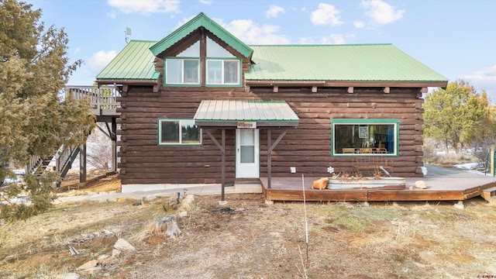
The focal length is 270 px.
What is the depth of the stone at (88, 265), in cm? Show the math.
Opposite edges: (76, 268), (98, 262)
Physical size ≈ 40.8 cm
Apparent size = sqrt((98 - 76)^2 + (268 - 262)^2) = 23 px
Distance from the camera = focal length * physical size / apparent size = 270 * 40.8 / 23 = 479.0 cm
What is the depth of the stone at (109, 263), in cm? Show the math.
Opposite edges: (101, 263), (118, 263)
Physical size ≈ 31.5 cm
Apparent size = 118 - 101 = 17 px
Distance from the camera = focal length * physical size / apparent size = 270 * 31.5 / 17 = 500.3 cm
